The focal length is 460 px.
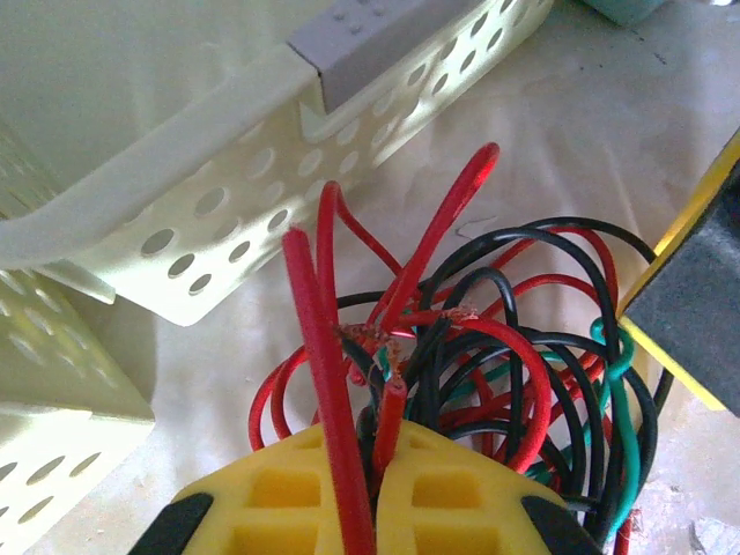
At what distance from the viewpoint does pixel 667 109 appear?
0.579 ft

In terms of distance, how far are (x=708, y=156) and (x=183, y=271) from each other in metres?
0.19

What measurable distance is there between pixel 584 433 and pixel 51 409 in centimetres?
12.6

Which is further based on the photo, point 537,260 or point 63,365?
point 537,260

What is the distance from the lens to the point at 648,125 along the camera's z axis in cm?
17.4

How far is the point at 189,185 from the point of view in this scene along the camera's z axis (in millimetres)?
94

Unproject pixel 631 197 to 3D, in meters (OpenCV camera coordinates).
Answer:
(0.098, -0.031, 0.164)

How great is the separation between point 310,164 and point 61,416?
0.276ft

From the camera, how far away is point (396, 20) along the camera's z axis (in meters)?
0.09

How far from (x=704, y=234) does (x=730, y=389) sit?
0.04 m

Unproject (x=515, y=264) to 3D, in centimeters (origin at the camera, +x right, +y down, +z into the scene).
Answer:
(5.2, -0.6, 15.6)

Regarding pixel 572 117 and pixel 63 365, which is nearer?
pixel 63 365

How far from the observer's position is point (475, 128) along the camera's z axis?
0.574 ft

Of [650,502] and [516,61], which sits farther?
[516,61]

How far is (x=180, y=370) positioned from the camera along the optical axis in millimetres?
145

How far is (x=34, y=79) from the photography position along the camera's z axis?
7.20 inches

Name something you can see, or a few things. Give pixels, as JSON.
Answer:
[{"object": "red cable", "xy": [318, 335]}]

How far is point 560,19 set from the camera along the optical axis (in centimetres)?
19.4
